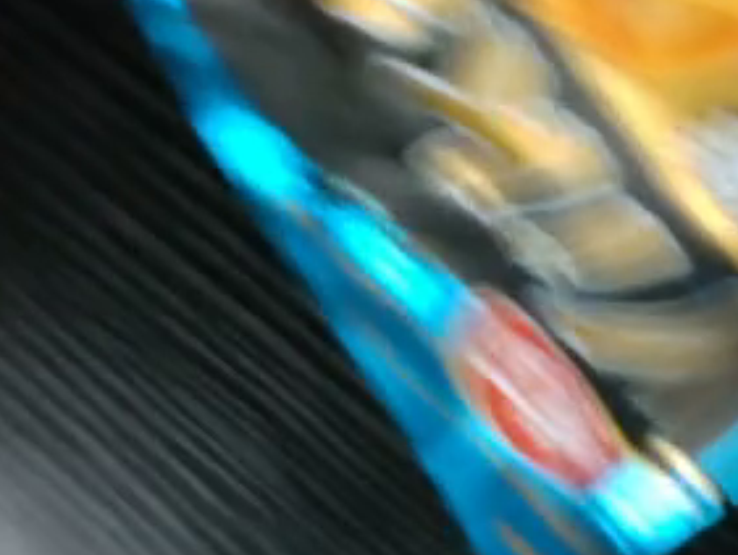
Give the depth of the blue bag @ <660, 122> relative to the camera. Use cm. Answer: 25
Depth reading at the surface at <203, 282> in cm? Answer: 29
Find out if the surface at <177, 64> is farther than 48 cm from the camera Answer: no
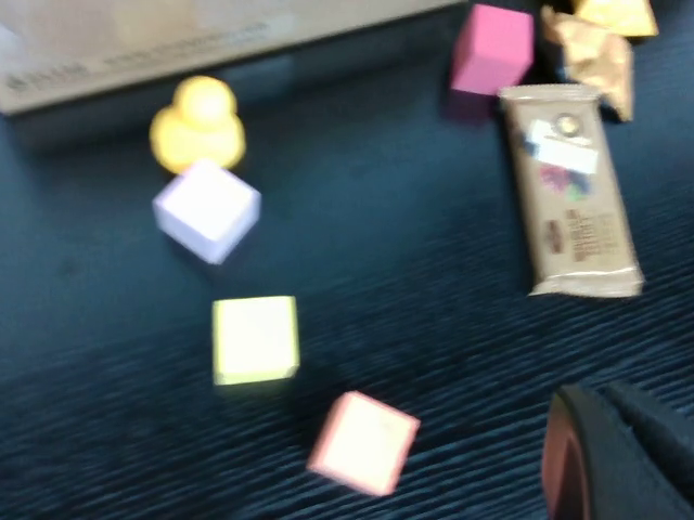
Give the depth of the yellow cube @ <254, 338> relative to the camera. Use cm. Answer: 32
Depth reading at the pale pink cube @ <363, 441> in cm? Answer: 31
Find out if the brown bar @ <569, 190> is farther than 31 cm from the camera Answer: yes
